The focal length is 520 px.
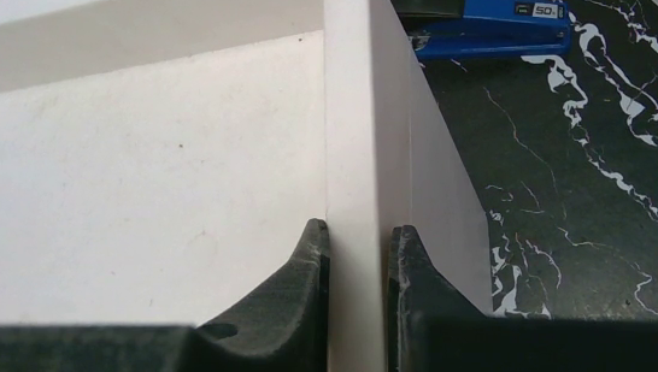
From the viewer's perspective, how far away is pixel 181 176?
19.6 centimetres

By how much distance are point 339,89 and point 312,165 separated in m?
0.042

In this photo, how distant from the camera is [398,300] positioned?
90mm

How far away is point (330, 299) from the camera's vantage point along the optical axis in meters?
0.092

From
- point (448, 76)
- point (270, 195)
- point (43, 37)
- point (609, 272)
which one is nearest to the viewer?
point (270, 195)

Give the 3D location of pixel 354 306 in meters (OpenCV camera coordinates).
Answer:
(0.006, 0.028, 0.121)

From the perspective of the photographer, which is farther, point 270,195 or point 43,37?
point 43,37

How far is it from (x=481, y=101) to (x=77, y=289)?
32.8 cm

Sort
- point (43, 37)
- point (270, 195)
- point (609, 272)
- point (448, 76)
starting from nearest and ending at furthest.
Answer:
point (270, 195) < point (43, 37) < point (609, 272) < point (448, 76)

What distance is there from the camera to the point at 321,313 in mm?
86

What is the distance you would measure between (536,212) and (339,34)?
280 mm

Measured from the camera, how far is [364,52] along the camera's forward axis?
142mm

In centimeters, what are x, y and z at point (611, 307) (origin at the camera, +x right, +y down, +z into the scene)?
(19.1, 8.3, 33.3)

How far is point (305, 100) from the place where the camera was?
0.612ft

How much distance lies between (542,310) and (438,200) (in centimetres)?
19.6

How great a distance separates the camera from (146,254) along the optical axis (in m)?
0.192

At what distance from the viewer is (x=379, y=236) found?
0.126 m

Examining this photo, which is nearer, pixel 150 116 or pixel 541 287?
pixel 150 116

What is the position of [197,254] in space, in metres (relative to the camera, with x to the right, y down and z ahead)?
(-0.044, 0.023, 0.184)

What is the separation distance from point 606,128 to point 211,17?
0.314 m

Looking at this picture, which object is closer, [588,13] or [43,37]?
[43,37]

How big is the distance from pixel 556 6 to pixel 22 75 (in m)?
0.359

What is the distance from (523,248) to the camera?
368mm
